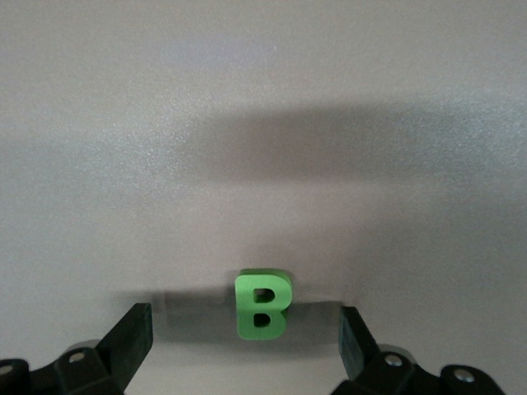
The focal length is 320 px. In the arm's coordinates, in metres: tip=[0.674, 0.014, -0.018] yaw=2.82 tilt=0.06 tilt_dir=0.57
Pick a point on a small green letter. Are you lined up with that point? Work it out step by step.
Small green letter: pixel (264, 290)
Spot straight below the gripper: (246, 321)
Offset right in the picture ≈ 0.011 m
Offset up in the picture ≈ 0.024 m
Picture right, in the arm's axes = (cos(yaw), sin(yaw)) = (cos(2.82), sin(2.82)) = (-0.949, 0.316)
Picture up, in the arm's axes = (-sin(yaw), cos(yaw)) = (-0.316, -0.949)
Move = offset right × picture right + offset up × picture up = 0.011 × (-0.949, 0.316) + 0.024 × (-0.316, -0.949) = (-0.018, -0.019) m
New position = tip + move = (0.674, 0.014) + (-0.018, -0.019) = (0.656, -0.005) m
Distance to move = √((-0.018)² + (-0.019)²) = 0.026 m
Lined up (within 0.02 m)? 0.026 ≥ 0.02, so no
